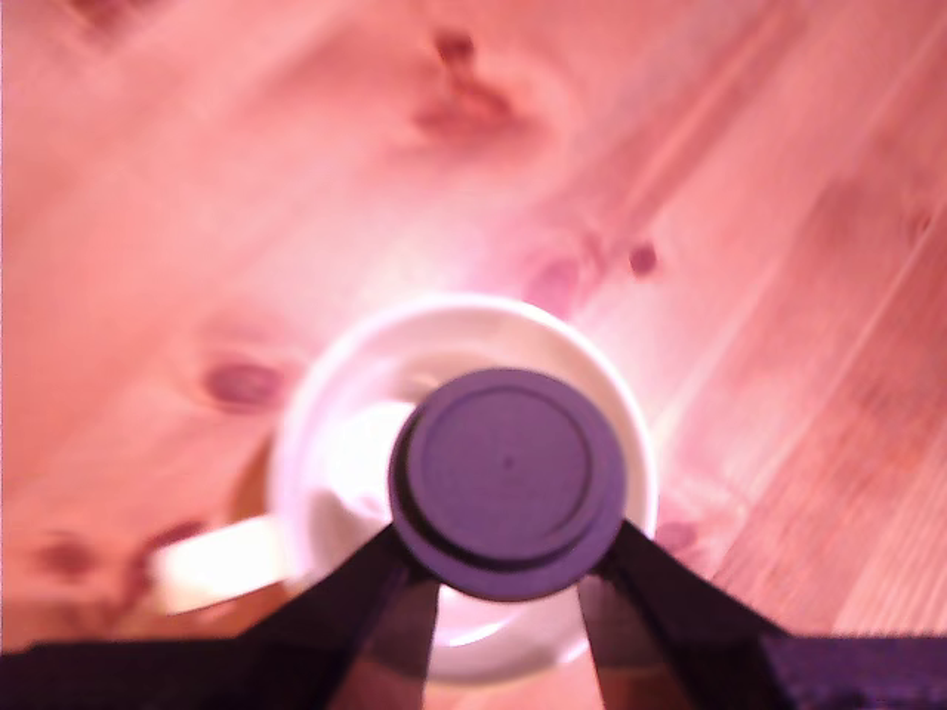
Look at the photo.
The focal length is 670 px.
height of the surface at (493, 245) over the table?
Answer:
Approx. 0.0 inches.
